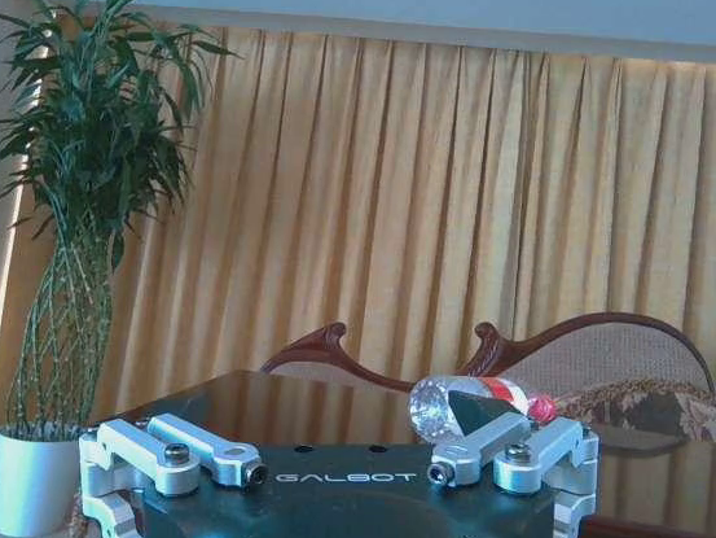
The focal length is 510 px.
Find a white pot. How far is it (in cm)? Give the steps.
Location: (38, 473)
Edge pixels: (34, 536), (38, 442)
Apparent size = √((38 - 34)² + (536 - 442)²) = 94 px
True size ≈ 34.1 cm
Depth = focal length × true size / apparent size = 510 × 34.1 / 94 = 185.0 cm
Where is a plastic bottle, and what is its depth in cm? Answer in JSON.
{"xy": [433, 419], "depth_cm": 47.5}
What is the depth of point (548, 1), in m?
1.998
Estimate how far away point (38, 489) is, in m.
1.782
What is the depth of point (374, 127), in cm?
253.0
